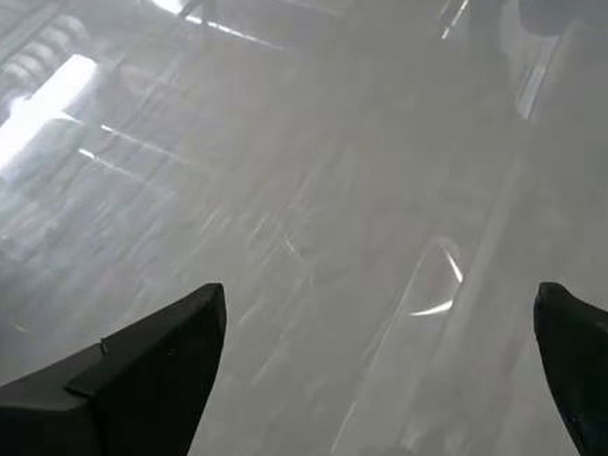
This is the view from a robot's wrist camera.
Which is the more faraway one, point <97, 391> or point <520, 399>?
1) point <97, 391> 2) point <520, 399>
2) point <520, 399>
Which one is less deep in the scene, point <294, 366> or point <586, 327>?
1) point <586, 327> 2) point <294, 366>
1) point <586, 327>
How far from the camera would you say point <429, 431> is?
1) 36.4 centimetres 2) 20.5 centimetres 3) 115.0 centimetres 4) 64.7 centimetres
2) 20.5 centimetres
